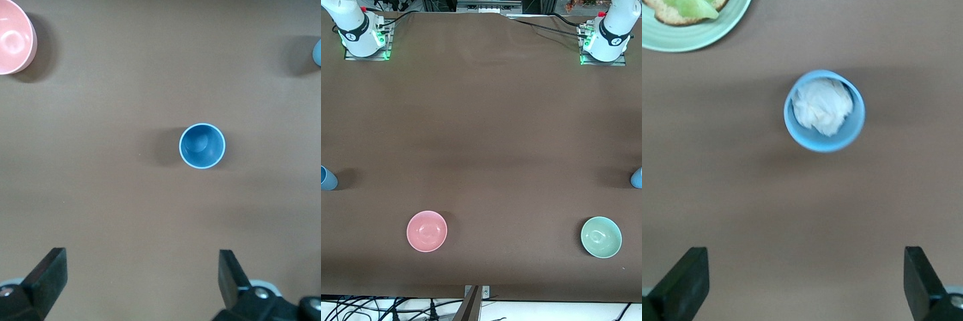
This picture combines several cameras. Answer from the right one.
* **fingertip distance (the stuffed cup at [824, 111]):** 22.8 cm
